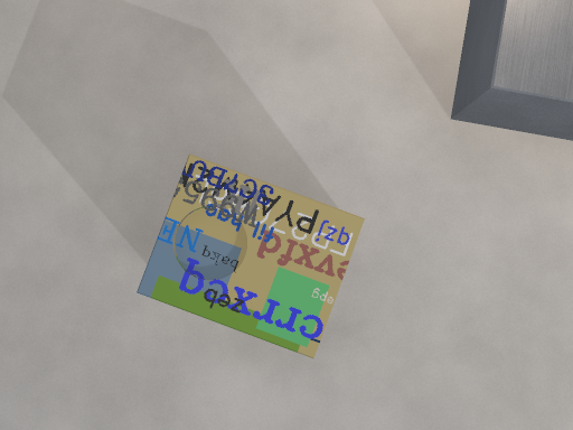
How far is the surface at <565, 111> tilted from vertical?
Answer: ~0°
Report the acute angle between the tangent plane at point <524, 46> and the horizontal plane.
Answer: ~0°
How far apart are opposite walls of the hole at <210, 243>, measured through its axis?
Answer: ~3cm
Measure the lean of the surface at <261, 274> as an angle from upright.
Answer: ~90°
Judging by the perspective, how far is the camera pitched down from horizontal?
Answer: ~87°
